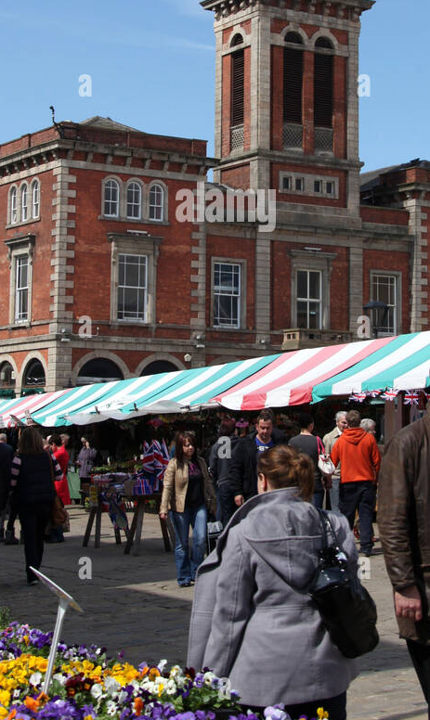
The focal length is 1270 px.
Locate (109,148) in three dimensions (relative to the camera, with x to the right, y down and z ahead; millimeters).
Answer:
(-4116, -8189, 48953)

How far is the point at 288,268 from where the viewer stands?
5356 cm

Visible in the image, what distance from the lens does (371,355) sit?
71.5 feet

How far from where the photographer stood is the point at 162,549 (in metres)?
19.8

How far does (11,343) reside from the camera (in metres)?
50.8

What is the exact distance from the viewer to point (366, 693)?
343 inches

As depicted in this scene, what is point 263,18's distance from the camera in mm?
54314

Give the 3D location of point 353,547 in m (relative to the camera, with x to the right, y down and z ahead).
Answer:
(0.58, 0.78, 5.38)

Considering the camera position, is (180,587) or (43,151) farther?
(43,151)

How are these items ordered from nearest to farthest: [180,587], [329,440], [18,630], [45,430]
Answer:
1. [18,630]
2. [180,587]
3. [329,440]
4. [45,430]

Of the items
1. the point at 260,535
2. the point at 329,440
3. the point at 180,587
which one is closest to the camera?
the point at 260,535

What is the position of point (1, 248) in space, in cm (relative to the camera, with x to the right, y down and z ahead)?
(-886, -464, 5266)

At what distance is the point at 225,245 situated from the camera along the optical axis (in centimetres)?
5229

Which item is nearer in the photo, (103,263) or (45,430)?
(45,430)

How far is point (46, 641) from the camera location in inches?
284

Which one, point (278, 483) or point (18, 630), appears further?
point (18, 630)

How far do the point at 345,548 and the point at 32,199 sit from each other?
46243 mm

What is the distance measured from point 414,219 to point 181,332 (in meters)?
13.4

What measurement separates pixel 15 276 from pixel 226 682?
46.8m

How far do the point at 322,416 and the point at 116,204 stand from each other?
2475 centimetres

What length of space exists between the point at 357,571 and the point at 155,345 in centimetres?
4471

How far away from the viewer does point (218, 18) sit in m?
57.0

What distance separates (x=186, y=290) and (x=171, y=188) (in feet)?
13.7
